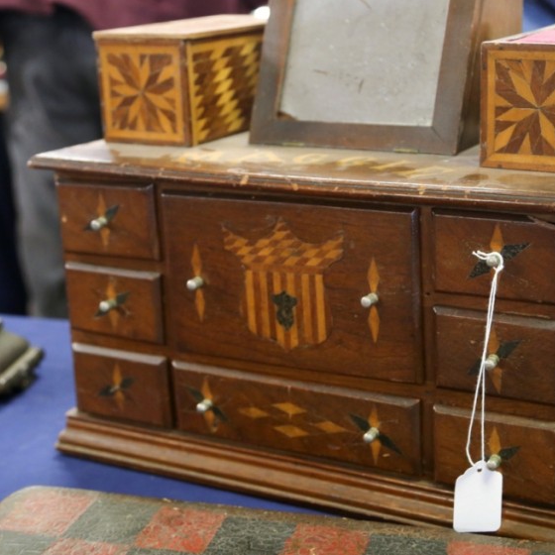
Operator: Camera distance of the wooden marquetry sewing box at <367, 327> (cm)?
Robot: 93.4 centimeters
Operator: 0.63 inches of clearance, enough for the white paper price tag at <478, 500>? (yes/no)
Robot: no
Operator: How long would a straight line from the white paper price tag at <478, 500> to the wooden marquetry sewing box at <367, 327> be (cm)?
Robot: 12.3 centimeters
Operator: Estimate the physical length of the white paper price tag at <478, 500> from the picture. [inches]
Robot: 1.6 inches
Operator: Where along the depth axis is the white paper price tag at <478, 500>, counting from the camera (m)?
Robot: 0.907 meters
